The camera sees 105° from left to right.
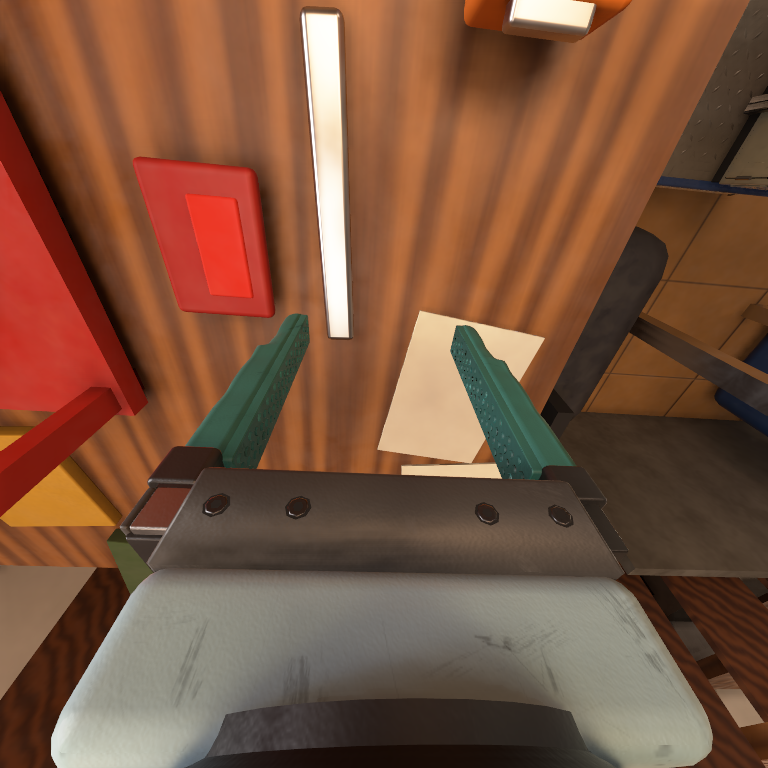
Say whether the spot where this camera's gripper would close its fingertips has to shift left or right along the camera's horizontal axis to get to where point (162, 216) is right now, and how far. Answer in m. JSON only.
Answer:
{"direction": "left", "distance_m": 0.176}

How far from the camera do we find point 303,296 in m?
0.307

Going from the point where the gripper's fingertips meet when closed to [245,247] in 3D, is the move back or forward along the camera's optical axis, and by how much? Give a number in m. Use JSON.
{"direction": "forward", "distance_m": 0.082}

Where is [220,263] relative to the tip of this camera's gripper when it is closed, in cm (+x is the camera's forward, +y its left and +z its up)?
(8.8, 14.0, 7.6)

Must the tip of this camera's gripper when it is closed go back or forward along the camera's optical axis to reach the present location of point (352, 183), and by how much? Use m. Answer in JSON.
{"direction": "forward", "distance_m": 0.086}

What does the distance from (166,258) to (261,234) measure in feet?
0.285

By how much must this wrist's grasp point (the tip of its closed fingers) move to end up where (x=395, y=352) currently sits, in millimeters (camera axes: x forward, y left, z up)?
(180, -15, 9)

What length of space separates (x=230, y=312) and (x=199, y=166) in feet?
0.370

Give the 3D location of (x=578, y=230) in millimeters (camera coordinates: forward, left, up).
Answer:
(275, -182, 144)

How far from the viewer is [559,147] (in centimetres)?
24.0

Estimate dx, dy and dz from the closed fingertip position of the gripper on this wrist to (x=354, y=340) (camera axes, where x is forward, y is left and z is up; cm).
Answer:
(17.1, 3.3, 2.1)

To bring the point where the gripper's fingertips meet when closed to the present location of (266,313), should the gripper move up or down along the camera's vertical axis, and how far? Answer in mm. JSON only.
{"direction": "up", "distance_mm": 39}

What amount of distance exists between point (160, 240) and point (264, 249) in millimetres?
84

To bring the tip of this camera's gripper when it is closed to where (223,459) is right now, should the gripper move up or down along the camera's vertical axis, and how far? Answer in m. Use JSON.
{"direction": "down", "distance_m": 0.048}

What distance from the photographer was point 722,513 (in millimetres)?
997

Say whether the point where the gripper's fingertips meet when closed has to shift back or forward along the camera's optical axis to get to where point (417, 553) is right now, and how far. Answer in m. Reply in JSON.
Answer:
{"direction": "back", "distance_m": 0.115}

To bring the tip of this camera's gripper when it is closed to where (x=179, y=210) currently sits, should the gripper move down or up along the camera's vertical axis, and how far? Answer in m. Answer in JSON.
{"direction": "up", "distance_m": 0.109}

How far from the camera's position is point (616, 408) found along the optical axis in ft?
4.604

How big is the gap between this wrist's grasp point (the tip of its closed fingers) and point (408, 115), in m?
0.191

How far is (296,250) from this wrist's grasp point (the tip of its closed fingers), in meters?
0.174
